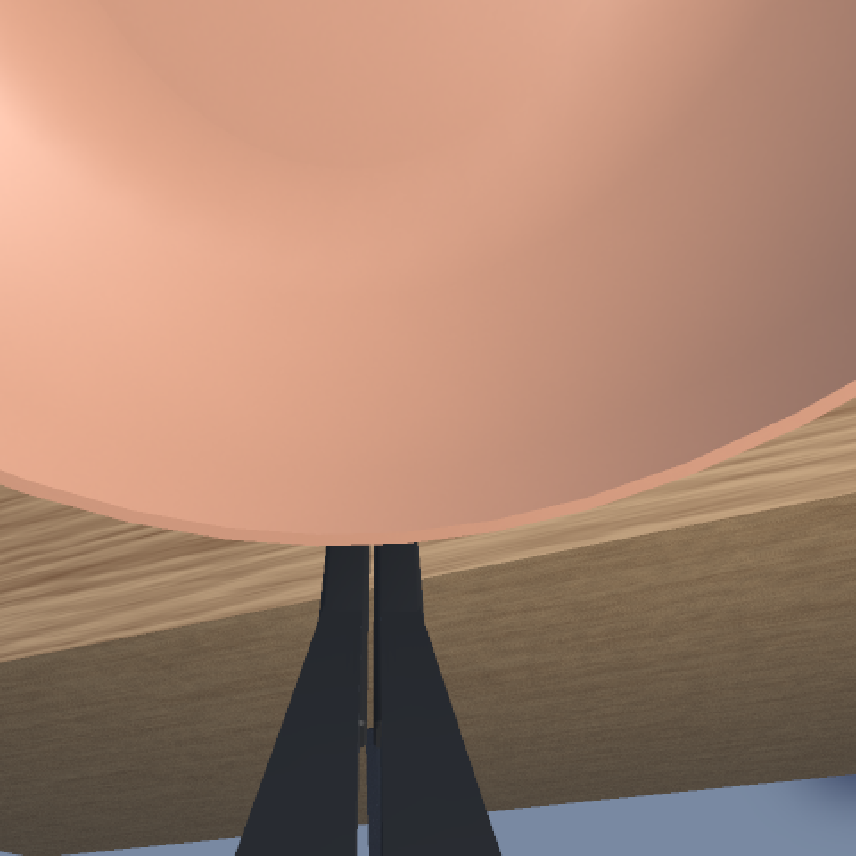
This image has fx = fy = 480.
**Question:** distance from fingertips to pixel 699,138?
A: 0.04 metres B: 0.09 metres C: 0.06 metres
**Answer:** B: 0.09 metres

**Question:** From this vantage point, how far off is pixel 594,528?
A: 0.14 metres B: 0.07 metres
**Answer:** A: 0.14 metres

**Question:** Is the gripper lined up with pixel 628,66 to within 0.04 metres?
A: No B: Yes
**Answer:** A: No

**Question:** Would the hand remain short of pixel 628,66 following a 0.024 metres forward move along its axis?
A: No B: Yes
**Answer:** A: No

